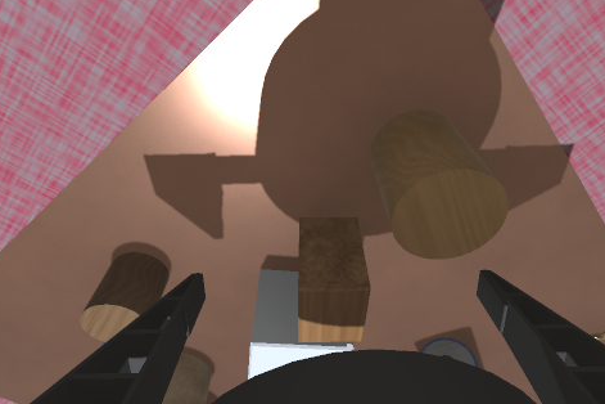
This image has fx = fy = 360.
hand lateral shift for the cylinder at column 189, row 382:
8 cm to the left
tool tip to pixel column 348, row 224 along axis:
2 cm
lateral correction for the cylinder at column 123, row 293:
9 cm to the left
